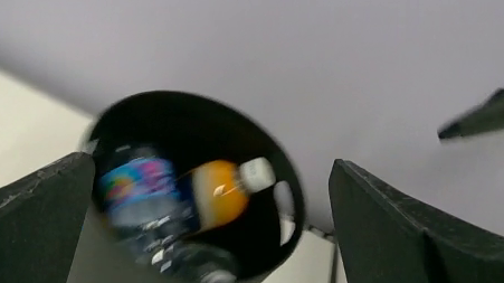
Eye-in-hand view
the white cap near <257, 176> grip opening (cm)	3.1
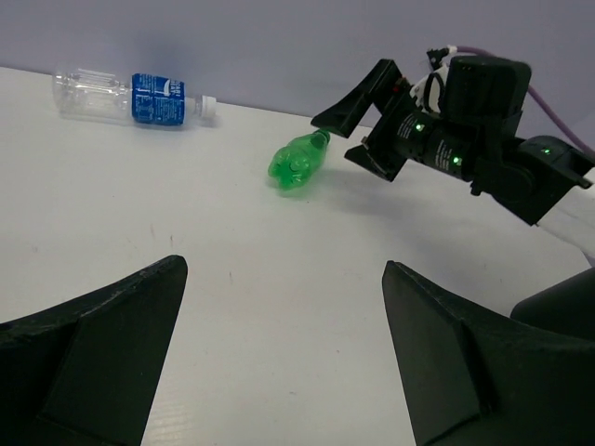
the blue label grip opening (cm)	6.7
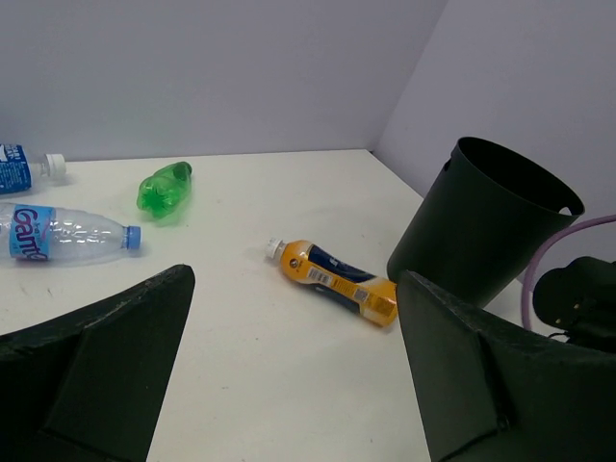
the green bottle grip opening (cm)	5.7
